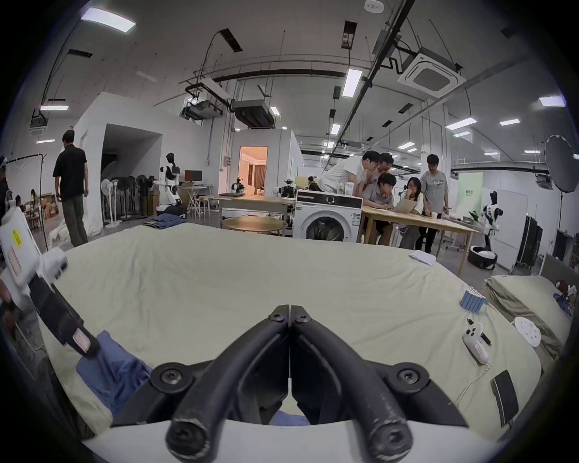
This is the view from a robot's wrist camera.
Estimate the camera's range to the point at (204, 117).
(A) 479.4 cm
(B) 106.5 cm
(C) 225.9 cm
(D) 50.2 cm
A
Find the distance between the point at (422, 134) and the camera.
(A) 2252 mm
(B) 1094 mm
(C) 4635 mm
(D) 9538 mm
C
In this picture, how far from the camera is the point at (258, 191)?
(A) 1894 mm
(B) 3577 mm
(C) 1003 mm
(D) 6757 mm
D
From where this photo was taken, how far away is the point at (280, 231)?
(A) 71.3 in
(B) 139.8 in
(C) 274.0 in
A
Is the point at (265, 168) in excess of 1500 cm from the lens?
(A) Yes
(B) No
B
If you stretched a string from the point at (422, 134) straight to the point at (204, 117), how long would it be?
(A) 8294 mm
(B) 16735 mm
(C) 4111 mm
A
